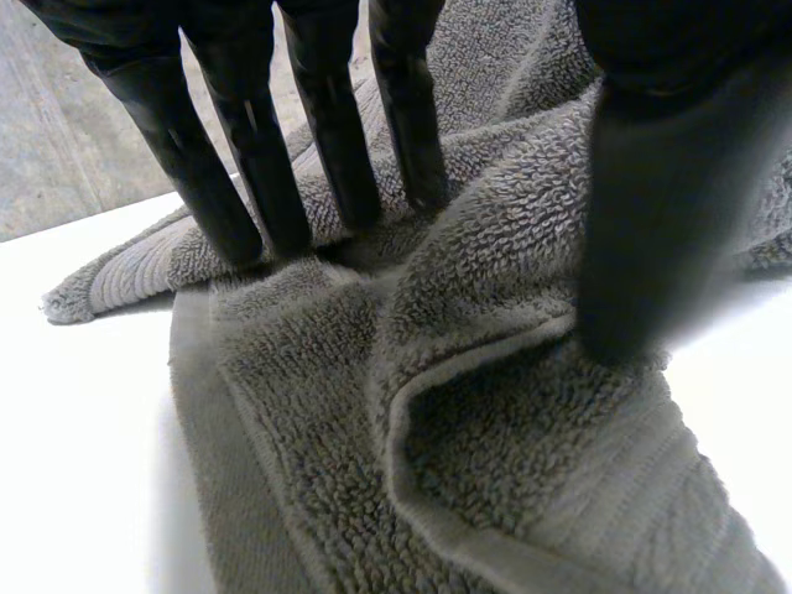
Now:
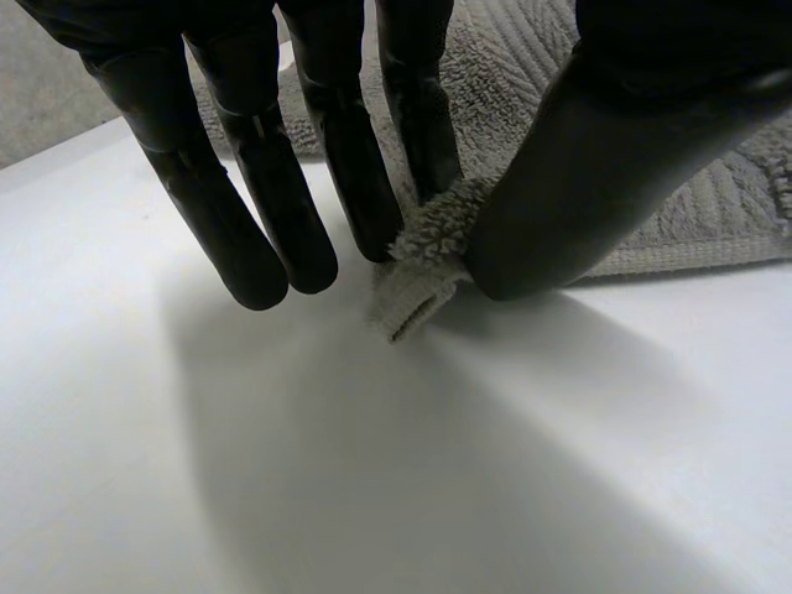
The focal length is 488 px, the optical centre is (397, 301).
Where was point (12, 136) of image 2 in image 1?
out of view
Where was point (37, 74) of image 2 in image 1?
out of view
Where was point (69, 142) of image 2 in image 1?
out of view
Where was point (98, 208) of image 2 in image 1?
out of view
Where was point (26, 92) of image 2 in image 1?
out of view
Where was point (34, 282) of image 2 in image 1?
out of view
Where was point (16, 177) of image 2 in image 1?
out of view
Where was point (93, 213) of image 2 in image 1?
out of view
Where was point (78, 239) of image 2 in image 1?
out of view
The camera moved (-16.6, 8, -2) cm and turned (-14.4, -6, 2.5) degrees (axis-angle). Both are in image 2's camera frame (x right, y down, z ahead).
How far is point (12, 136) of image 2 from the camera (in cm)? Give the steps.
Match in image 1: out of view, so can't triangulate
Depth by eye: about 49.4 cm
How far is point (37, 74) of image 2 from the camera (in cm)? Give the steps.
Match in image 1: out of view, so can't triangulate
Depth by eye: about 48.5 cm
